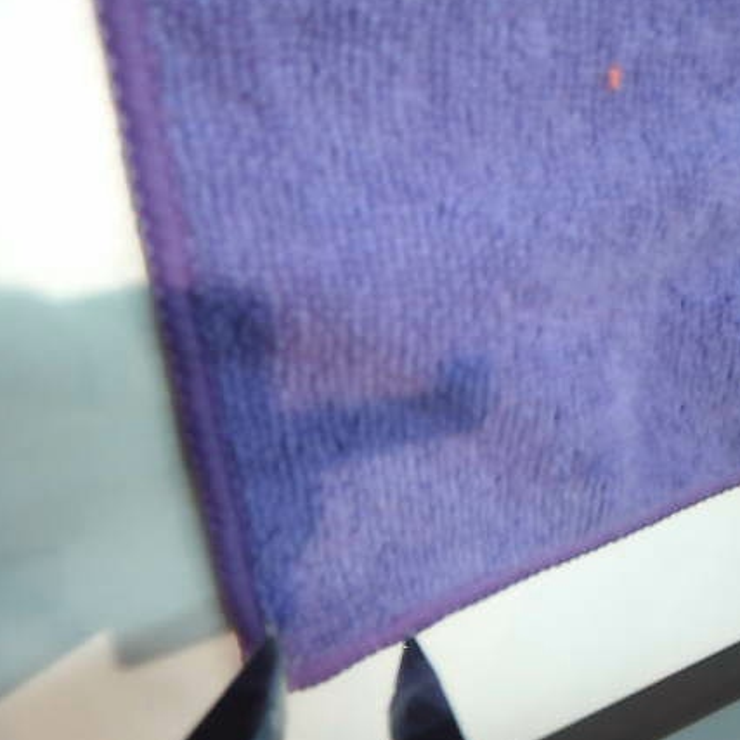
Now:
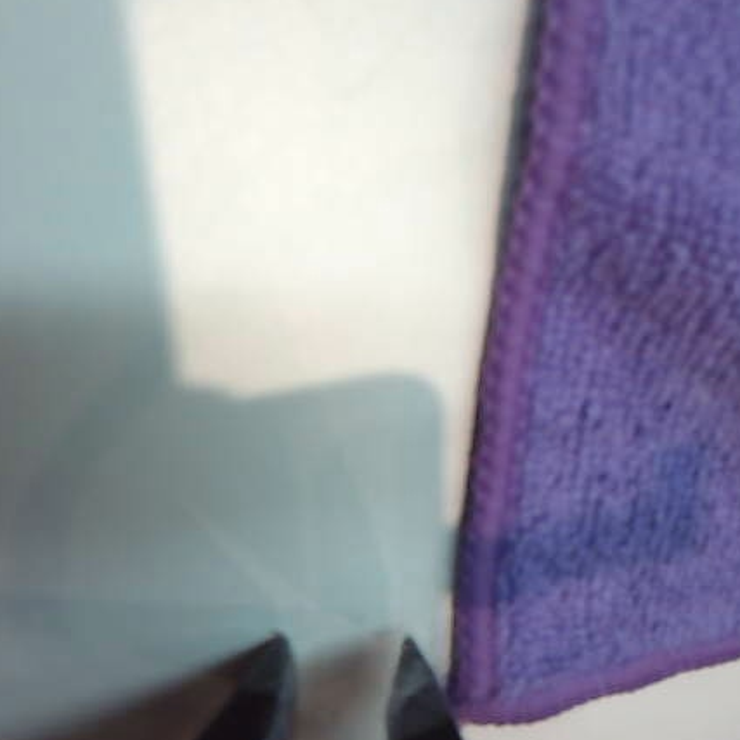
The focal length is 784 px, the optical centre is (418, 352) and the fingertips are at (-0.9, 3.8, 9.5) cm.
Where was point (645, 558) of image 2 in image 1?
[381, 536]
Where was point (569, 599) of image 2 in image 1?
[328, 583]
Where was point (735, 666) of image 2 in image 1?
[496, 598]
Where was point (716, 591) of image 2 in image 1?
[458, 545]
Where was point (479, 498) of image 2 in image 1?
[214, 529]
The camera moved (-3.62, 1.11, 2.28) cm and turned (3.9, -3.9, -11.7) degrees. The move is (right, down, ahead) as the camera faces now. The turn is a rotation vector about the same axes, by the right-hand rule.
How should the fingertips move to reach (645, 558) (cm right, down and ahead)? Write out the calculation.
Match in image 1: (381, 536)
Lens distortion: small
Corrected for the turn = (381, 536) rotated by (-3.9, 3.9, 11.7) degrees = (391, 586)
Disparity in x = 391 - 645 = -254 px
Pixels from centre = 391 - 418 = -27 px
Depth = (focal length * move right - pixels from centre * move ahead) / disparity = (784 * (-3.62) - (-27) * 2.28) / (-254) = (-2838.08 - (-61.56)) / (-254) = -2776.52 / (-254) = 10.9 cm
Right of the camera = (x - centre x) * depth / focal length = (645 - 418) * 10.9 / 784 = 3.2 cm
Down from the camera = (y - centre y) * depth / focal length = (558 - 352) * 10.9 / 784 = 2.9 cm
Offset = (right, down, depth) - fingertips = (3.2, 2.9, 10.9) - (-0.9, 3.8, 9.5) = (4.1, -0.9, 1.4) cm
Is that point where the fingertips would close? no
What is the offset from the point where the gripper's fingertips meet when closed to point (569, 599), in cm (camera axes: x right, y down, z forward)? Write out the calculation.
Match in image 1: (328, 583)
Lens distortion: small
Corrected for the turn = (328, 583) rotated by (-3.9, 3.9, 11.7) degrees = (329, 622)
Disparity in x = 329 - 569 = -240 px
Pixels from centre = 329 - 418 = -89 px
Depth = (focal length * move right - pixels from centre * move ahead) / disparity = (784 * (-3.62) - (-89) * 2.28) / (-240) = (-2838.08 - (-202.92)) / (-240) = -2635.16 / (-240) = 11.0 cm
Right of the camera = (x - centre x) * depth / focal length = (569 - 418) * 11.0 / 784 = 2.1 cm
Down from the camera = (y - centre y) * depth / focal length = (599 - 352) * 11.0 / 784 = 3.5 cm
Offset = (right, down, depth) - fingertips = (2.1, 3.5, 11.0) - (-0.9, 3.8, 9.5) = (3.0, -0.3, 1.5) cm
Is that point where the fingertips would close? no
